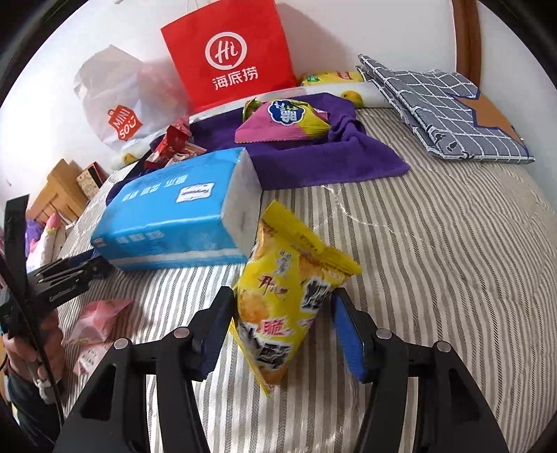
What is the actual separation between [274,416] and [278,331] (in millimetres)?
55

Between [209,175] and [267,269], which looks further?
[209,175]

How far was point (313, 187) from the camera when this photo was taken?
0.200 metres

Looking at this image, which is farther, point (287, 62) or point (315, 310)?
point (287, 62)

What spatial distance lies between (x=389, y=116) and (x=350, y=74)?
0.170 meters

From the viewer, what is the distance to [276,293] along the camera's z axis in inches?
3.77

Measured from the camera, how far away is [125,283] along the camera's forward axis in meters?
0.172

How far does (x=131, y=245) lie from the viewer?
0.141 metres

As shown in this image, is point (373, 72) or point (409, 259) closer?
point (409, 259)

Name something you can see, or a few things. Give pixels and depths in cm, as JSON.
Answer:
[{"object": "yellow snack bag", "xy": [285, 300], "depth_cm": 9.7}, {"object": "folded grey checked cloth", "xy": [442, 108], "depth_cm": 22.2}]

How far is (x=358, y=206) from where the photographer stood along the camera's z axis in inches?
6.84

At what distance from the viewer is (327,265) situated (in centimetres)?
11.0

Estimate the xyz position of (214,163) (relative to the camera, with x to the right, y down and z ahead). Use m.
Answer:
(-0.052, -0.056, 0.151)

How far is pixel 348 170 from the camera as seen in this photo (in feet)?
0.610

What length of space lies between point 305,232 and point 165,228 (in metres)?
0.090

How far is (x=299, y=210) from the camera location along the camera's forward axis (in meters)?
0.185

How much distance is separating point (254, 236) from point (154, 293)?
0.102 meters

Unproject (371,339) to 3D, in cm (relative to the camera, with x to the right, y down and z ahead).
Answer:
(3.5, 4.0, 7.2)
